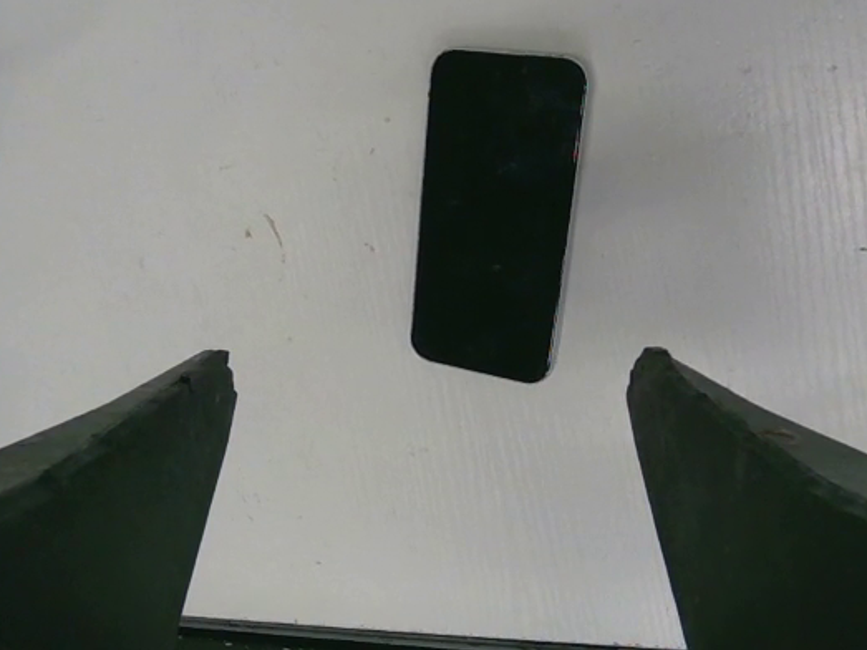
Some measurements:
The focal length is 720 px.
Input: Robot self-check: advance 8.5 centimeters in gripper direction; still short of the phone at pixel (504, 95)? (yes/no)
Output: Yes.
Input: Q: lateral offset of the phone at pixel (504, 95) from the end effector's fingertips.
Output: Right by 2.9 centimeters.
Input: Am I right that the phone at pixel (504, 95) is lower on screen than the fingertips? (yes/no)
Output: No.
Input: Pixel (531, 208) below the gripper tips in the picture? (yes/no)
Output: No.
